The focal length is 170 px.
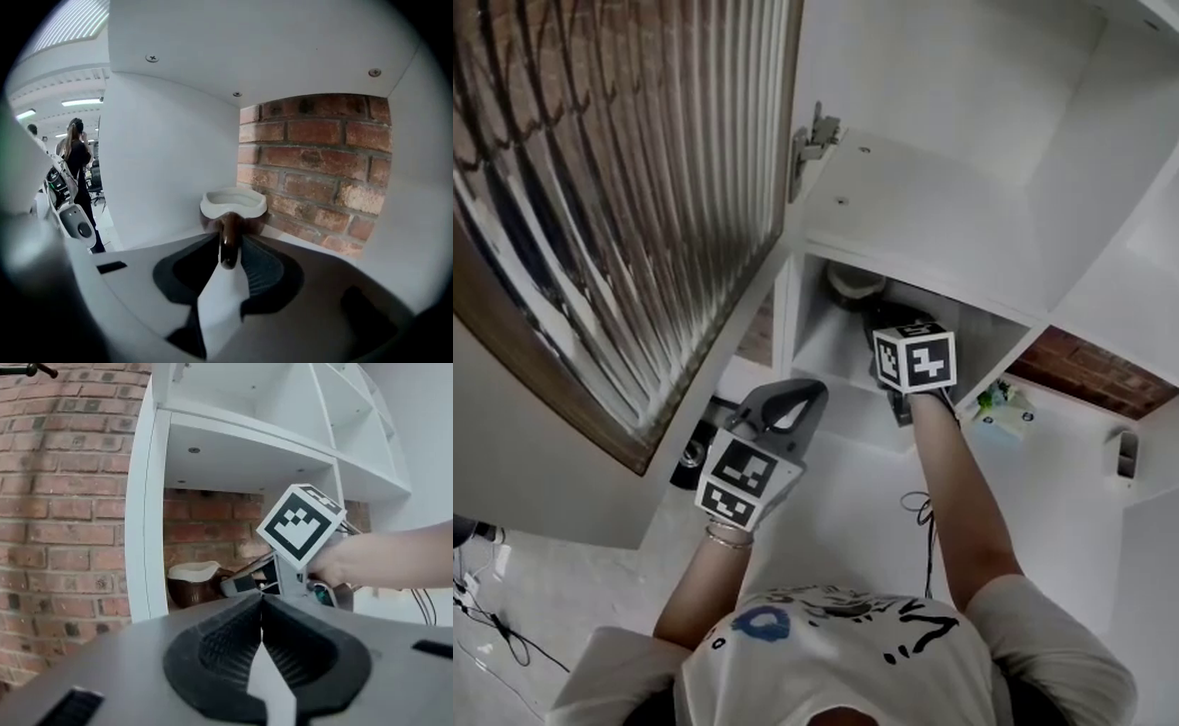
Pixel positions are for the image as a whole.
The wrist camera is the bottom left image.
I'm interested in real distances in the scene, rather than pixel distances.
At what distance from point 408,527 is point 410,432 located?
1.577ft

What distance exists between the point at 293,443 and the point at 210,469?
0.447 ft

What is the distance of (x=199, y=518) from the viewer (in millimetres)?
462

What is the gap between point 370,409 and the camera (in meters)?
0.364

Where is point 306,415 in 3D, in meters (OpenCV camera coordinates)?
(0.159, -0.267, 0.261)

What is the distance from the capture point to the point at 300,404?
0.268 metres

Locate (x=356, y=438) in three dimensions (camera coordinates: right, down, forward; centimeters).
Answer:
(50.3, -40.6, 45.2)

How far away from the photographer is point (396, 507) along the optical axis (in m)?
0.555

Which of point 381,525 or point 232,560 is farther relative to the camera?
point 381,525

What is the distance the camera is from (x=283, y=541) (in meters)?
0.167

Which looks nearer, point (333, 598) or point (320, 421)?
point (333, 598)

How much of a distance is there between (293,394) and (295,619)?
452 mm

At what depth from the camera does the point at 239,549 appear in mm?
508

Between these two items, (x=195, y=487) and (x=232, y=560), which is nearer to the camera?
(x=195, y=487)

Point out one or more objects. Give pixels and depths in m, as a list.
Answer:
- cup [195, 580]: 0.270 m

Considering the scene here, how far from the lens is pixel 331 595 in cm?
17.7

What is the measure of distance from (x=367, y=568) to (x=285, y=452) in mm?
181

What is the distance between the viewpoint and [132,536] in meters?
0.133
